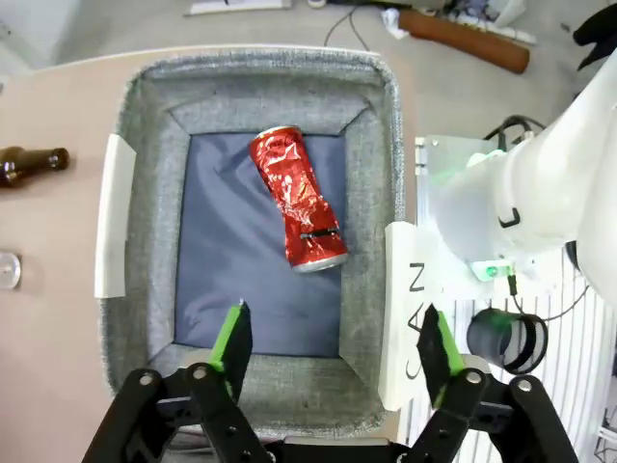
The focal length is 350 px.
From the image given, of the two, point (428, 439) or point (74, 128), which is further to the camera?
point (74, 128)

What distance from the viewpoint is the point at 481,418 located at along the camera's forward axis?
0.09 m

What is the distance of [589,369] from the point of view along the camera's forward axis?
0.37 m

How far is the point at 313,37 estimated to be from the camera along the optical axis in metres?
1.16

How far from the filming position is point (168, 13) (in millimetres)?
1175

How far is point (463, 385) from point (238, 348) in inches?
3.11

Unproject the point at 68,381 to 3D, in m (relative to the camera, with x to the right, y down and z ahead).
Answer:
(-0.237, 0.146, 0.282)

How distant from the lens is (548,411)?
0.244 feet

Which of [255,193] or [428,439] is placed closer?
[428,439]

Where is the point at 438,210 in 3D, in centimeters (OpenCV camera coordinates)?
(16.4, -3.4, 39.5)

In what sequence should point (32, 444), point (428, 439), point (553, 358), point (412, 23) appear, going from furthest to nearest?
1. point (412, 23)
2. point (553, 358)
3. point (32, 444)
4. point (428, 439)

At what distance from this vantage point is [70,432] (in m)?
0.27

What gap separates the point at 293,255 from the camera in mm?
324

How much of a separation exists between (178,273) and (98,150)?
16.3 cm

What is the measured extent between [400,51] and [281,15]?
480 mm

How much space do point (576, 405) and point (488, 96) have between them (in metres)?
1.08

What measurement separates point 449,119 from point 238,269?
999mm

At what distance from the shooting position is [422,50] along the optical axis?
42.41 inches

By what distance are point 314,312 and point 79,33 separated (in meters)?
1.60

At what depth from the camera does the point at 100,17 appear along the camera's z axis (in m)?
1.15

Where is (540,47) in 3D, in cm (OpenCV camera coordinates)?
(109.0, -86.9, 115.0)

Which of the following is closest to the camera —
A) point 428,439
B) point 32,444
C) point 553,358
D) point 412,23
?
point 428,439

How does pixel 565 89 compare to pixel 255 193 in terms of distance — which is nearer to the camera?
pixel 255 193
